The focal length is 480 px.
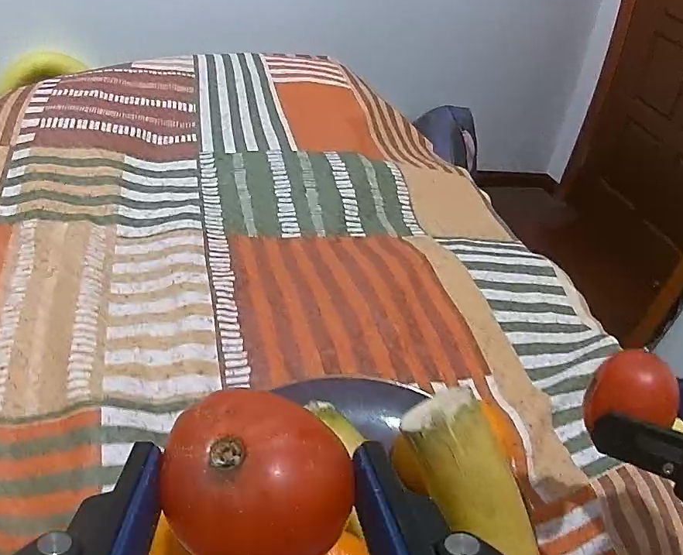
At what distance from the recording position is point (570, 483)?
10.70 inches

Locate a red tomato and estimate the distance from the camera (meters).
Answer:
(256, 480), 0.092 meters

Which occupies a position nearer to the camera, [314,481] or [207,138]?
[314,481]

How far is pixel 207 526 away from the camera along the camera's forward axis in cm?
9.1

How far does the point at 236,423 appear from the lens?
10.2cm

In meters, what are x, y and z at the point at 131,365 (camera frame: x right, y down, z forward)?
(-0.129, 0.053, 0.270)

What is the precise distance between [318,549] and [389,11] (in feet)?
5.11

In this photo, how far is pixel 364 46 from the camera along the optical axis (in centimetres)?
139.6

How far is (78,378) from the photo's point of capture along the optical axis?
24.8 centimetres

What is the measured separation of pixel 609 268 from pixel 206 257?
6.222 feet

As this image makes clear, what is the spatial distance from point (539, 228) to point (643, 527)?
1.80 metres

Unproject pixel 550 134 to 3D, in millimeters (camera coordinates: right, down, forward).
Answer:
(1013, -692, 2050)

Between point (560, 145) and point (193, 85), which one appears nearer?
point (193, 85)

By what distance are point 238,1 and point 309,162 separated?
0.94 metres

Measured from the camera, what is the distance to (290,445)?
99 mm

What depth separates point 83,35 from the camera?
3.281 ft

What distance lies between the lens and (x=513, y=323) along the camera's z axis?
387mm

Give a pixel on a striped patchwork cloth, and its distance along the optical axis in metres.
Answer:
(136, 282), 0.331 metres
